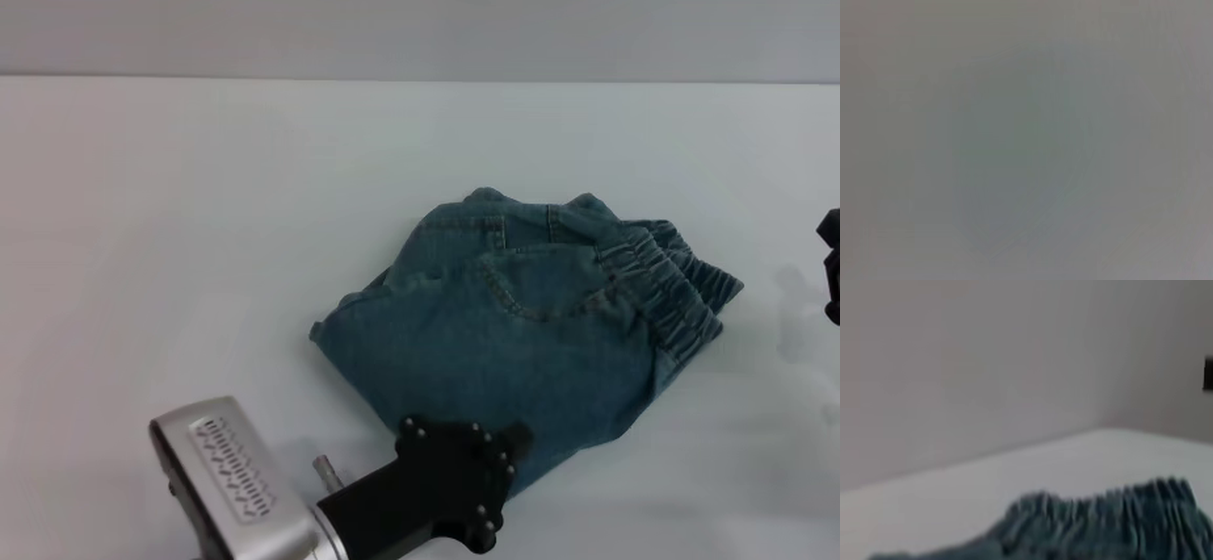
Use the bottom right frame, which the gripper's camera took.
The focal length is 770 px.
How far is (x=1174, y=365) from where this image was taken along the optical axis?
2.966 ft

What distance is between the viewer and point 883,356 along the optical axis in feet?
1.892

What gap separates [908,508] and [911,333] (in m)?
0.140

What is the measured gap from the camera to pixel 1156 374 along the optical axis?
2.877ft

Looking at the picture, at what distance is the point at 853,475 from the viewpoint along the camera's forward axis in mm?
577

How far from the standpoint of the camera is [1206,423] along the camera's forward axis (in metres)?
0.994

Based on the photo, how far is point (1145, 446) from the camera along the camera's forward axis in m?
0.704

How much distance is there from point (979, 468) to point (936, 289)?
0.476 ft

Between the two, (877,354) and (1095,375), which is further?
(1095,375)

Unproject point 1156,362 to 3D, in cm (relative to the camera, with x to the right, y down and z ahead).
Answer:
(14.9, -6.5, 87.2)

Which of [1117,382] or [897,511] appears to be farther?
[1117,382]

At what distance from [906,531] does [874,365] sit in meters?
0.140

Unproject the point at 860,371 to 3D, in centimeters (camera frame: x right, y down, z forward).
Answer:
(-11.8, -3.5, 56.4)

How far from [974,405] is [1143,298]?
26.8 centimetres

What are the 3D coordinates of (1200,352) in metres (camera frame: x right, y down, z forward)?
(0.218, -0.084, 0.949)

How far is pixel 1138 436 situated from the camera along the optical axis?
2.515 feet

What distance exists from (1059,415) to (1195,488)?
0.202 metres

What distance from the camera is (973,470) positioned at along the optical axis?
61.9 cm

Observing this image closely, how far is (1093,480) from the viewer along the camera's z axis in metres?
0.602

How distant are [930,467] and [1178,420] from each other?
0.404 metres

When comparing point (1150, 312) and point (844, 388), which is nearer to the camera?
point (844, 388)
